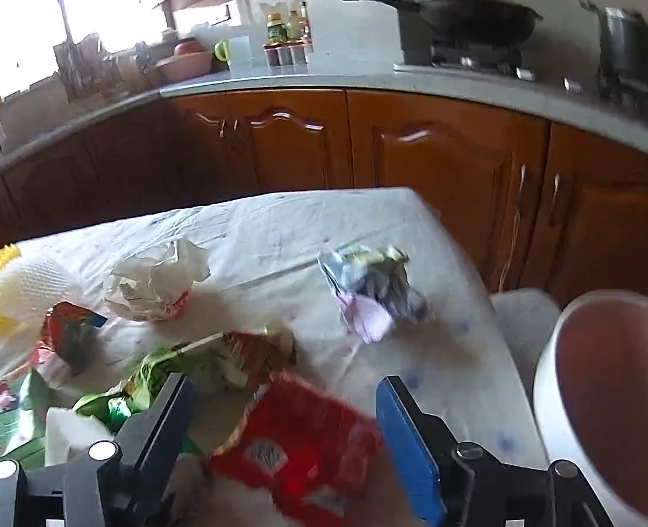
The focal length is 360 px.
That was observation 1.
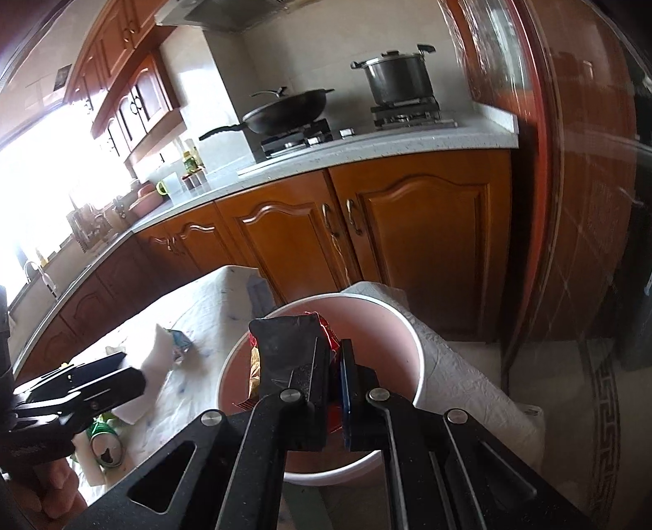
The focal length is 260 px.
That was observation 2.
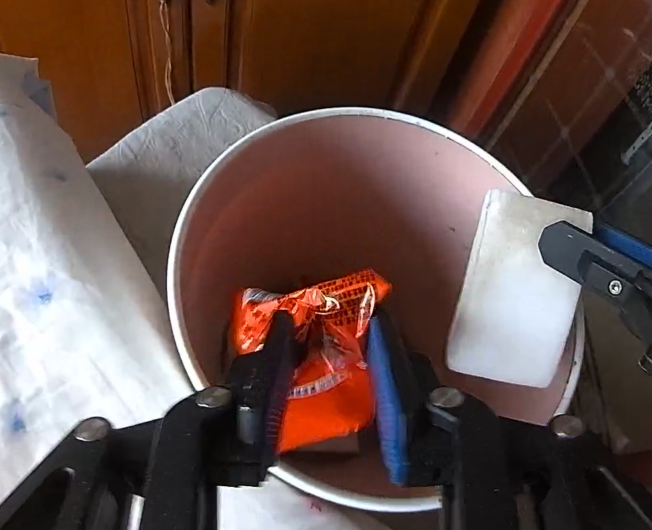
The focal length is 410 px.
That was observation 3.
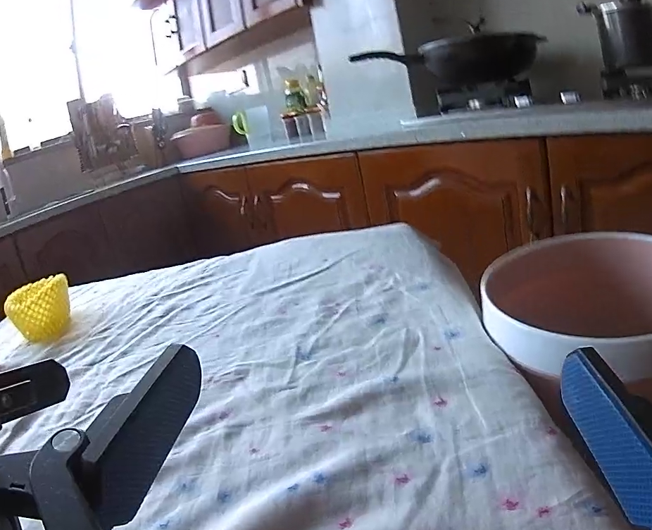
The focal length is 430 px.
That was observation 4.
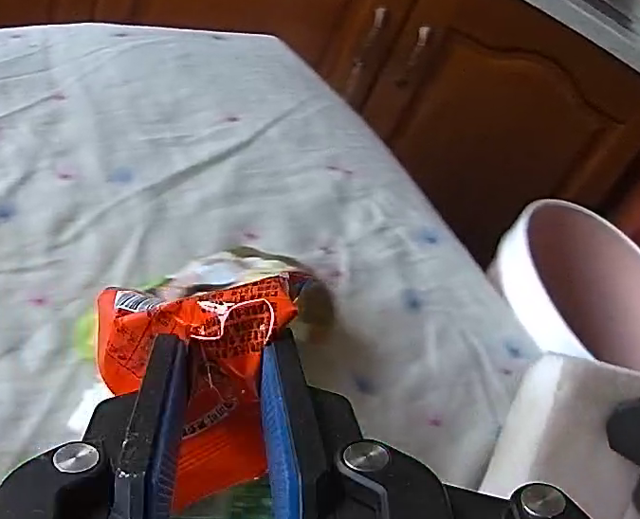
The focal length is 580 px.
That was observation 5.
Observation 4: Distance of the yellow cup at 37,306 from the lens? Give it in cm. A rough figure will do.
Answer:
46
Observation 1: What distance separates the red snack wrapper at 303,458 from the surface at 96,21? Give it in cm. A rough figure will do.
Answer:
223
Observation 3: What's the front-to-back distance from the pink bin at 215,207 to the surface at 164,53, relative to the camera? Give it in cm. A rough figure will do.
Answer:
36
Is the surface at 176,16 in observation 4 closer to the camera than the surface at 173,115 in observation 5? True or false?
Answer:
false
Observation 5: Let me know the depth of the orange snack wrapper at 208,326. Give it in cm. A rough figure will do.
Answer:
12
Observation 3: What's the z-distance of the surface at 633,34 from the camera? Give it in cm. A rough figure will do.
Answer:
34
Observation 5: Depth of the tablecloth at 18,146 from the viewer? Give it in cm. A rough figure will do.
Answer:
30
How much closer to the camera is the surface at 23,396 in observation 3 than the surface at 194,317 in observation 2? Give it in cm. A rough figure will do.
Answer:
24
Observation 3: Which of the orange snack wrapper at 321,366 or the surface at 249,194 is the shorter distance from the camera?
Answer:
orange snack wrapper at 321,366
